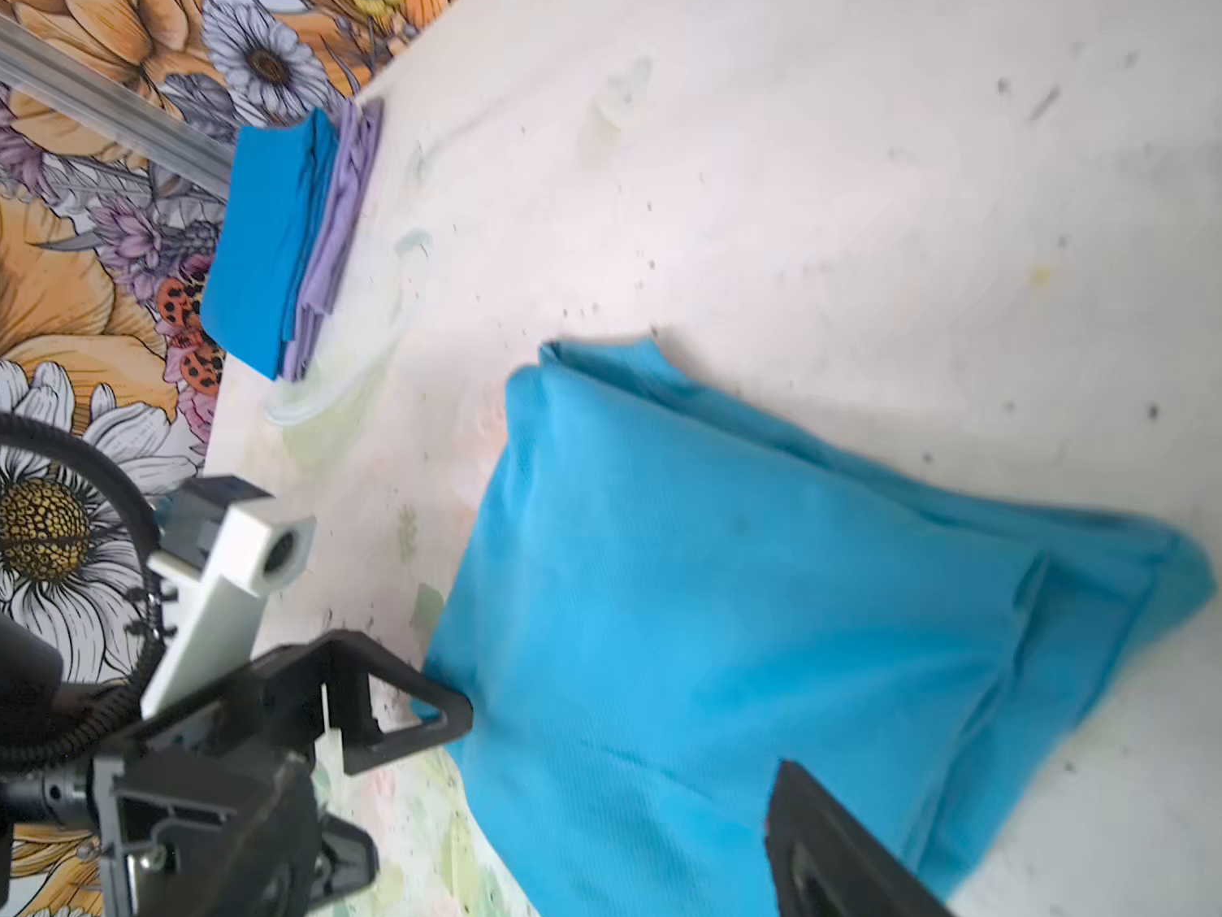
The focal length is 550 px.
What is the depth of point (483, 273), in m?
0.339
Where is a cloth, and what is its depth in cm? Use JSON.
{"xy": [721, 602], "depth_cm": 17.4}
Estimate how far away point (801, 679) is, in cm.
16.1
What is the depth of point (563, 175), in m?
0.303
